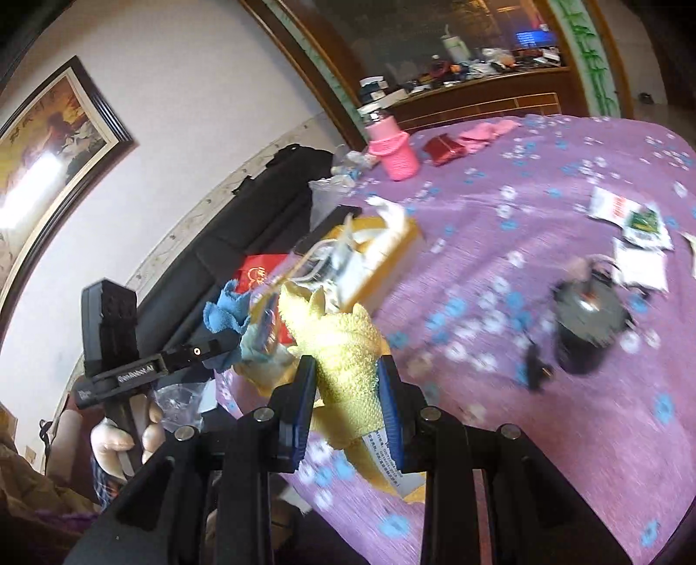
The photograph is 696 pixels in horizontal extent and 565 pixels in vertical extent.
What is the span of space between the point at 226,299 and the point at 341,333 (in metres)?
0.129

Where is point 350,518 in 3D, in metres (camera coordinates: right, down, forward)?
(0.003, 0.184, 0.161)

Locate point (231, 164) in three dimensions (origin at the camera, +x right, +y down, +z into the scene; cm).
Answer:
(-70.3, -78.7, 139.3)

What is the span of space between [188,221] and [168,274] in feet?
1.117

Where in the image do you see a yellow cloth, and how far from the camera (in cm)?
(344,348), 12.3 cm

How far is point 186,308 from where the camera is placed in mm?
1129

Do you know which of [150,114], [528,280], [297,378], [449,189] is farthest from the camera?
[150,114]

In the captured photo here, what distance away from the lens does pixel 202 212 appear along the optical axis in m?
1.326

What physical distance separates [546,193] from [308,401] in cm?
40.9

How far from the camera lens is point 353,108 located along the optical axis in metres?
1.455

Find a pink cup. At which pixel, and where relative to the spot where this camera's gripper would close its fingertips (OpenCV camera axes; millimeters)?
(394, 152), offset (101, -339, 385)

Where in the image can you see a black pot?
(587,326)

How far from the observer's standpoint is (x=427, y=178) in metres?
0.509

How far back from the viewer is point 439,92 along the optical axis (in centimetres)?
96.7

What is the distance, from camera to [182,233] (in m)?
1.274

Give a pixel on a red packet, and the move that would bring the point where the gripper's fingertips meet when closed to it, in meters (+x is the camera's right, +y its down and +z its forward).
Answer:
(446,148), offset (0.228, -0.369, 0.390)

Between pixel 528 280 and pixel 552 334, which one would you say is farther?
pixel 528 280

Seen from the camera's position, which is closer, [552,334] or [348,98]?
[552,334]

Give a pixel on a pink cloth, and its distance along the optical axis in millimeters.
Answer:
[487, 131], 468 millimeters

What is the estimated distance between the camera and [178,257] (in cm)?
121.3

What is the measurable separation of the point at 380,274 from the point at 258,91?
5.979ft

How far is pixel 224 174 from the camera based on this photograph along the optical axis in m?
1.378
